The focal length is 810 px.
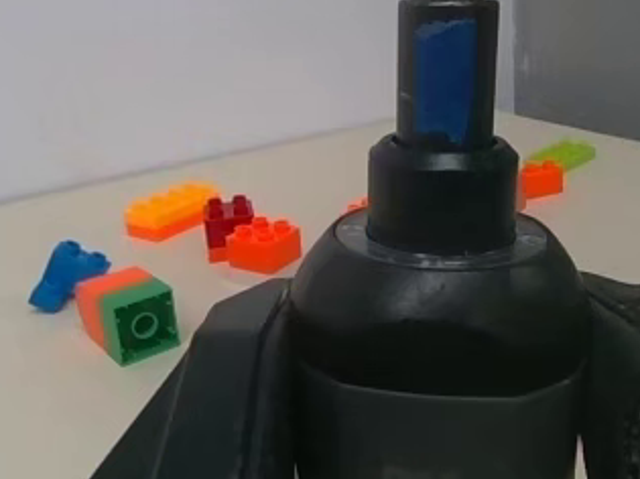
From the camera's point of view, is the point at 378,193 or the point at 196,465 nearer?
the point at 196,465

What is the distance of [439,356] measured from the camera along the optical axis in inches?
3.09

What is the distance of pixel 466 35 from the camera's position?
79 mm

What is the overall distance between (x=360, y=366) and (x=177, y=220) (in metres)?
0.482

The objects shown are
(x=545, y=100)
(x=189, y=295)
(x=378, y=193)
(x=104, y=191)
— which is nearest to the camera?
(x=378, y=193)

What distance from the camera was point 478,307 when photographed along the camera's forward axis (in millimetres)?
79

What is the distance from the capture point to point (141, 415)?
0.072 meters

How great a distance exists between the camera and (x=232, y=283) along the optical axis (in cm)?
46.1

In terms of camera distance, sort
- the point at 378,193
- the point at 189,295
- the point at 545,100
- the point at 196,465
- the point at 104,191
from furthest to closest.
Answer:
the point at 545,100
the point at 104,191
the point at 189,295
the point at 378,193
the point at 196,465

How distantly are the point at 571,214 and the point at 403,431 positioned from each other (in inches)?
18.88

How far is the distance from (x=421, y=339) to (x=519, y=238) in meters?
0.018

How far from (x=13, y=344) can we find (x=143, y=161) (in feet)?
0.982

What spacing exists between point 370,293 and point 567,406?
2.4cm

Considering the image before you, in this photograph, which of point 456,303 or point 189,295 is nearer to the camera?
point 456,303

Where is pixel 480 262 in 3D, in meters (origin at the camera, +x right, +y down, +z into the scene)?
(0.017, 0.002, 0.082)

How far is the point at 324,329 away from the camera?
3.28 inches

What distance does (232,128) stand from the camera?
0.721 meters

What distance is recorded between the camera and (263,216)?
557 millimetres

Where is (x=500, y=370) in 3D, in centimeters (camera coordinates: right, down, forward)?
(1.8, 1.3, 7.8)

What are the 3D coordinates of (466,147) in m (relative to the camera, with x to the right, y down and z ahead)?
(0.015, -0.010, 0.083)

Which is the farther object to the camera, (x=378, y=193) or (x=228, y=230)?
(x=228, y=230)

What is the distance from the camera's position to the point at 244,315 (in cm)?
8.5
